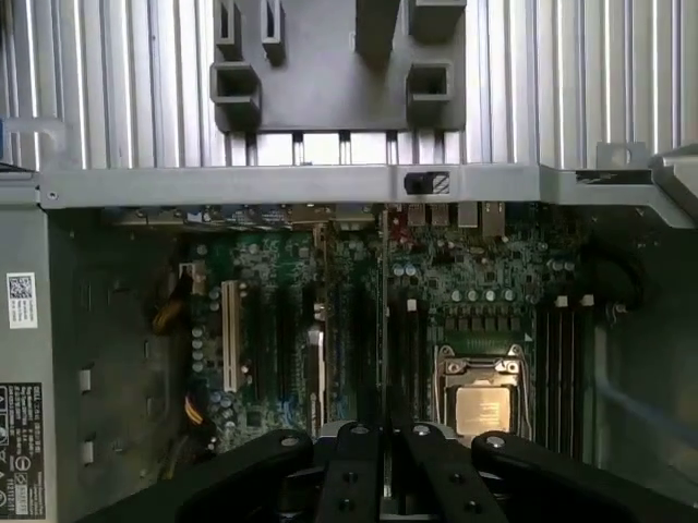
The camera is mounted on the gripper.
distance camera point (187,505)
Answer in inches. Number only.

3.0

distance camera point (541,469)
Answer in inches. Number only.

3.5

distance camera point (658,147)
Answer in inches. Number only.

14.1

distance camera point (493,458)
Answer in inches. Number only.

3.8

distance camera point (648,119)
Answer in inches. Number only.

14.1

distance camera point (449,26)
Answer in inches. Number only.

13.4

Give me the range from the camera to point (654,485). Answer in inches. Number only.

10.9

